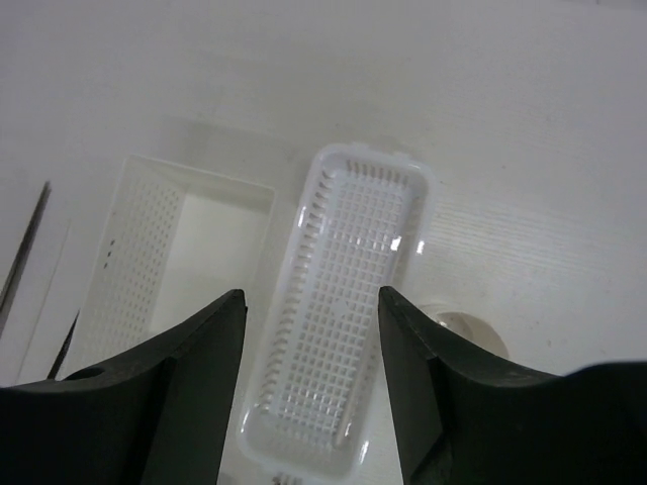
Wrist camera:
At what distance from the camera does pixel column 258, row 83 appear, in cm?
38.5

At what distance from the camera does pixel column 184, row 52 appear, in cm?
39.8

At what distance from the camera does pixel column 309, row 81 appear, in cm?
37.8

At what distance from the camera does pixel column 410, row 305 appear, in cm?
12.0

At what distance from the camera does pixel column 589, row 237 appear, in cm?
33.6

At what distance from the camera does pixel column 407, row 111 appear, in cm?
36.4

